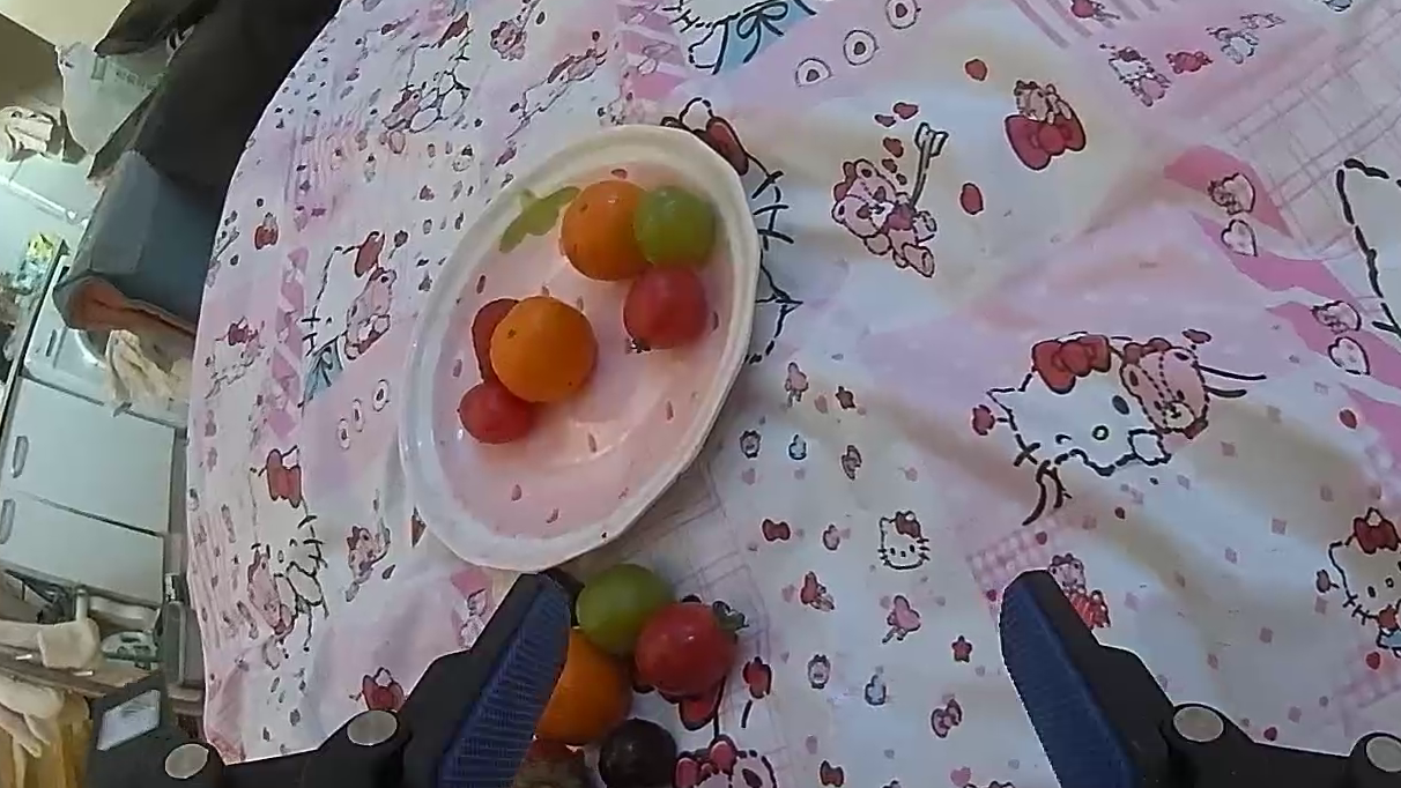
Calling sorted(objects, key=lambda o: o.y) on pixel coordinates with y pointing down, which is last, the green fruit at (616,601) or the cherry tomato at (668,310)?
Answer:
the green fruit
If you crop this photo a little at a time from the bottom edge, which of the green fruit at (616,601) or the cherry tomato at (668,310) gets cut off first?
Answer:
the green fruit
